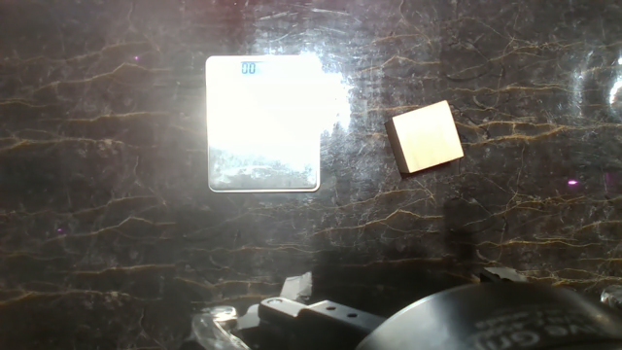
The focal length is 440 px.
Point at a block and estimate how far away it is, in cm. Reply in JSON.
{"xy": [422, 131], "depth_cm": 37.2}
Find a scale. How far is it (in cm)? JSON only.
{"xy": [270, 91], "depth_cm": 41.2}
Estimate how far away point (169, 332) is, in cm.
42.8
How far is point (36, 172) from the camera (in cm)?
42.5
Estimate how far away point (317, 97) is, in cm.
41.7
